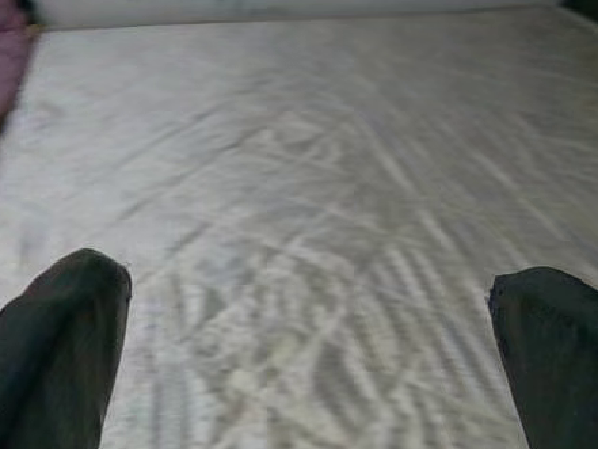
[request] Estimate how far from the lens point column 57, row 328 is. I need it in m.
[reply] That's 0.068 m.
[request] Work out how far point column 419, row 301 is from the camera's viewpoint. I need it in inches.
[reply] Roughly 23.2 in.
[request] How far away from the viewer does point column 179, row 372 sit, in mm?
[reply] I'd say 499 mm.
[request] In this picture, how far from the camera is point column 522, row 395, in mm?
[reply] Its depth is about 95 mm.
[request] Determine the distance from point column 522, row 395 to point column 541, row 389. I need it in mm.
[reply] approx 7 mm
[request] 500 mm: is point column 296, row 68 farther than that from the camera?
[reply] Yes
